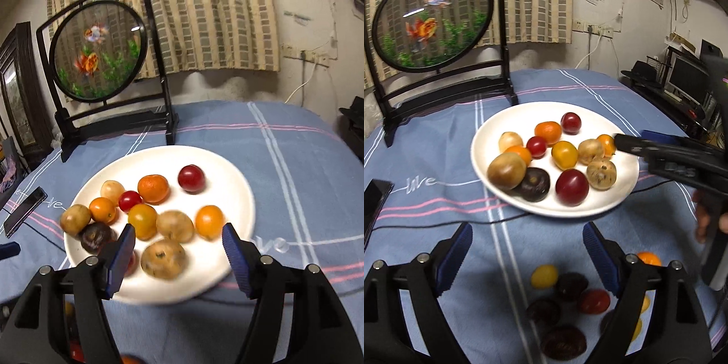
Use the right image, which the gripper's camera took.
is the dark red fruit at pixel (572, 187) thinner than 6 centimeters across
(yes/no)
yes
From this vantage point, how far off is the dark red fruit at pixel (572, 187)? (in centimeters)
18.3 centimeters
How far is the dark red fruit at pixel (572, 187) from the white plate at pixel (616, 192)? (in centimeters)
7.0 centimeters
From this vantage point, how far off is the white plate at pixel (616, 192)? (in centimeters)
20.2 centimeters
